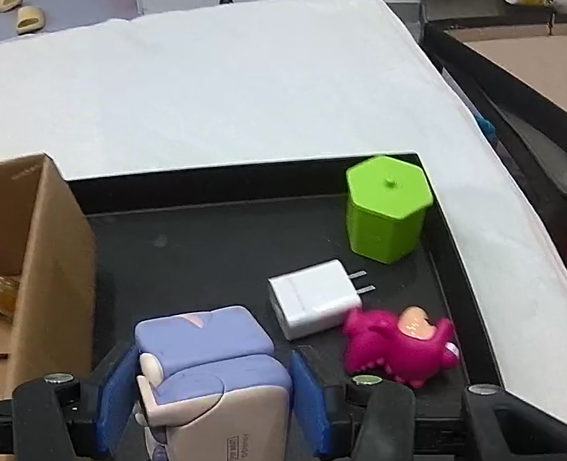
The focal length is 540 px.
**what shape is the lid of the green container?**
a hexagon

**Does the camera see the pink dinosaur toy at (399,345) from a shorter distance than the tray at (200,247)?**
Yes.

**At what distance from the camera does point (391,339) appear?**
Approx. 27.8 cm.

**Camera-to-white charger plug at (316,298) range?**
Approx. 30.3 cm.

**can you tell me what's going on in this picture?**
a gripper with blue-tipped fingers is around a blue and cream object in a black tray that also holds a white charger plug, a green container and a small magenta toy.

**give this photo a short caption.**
gripper reaching into a tray of small objects

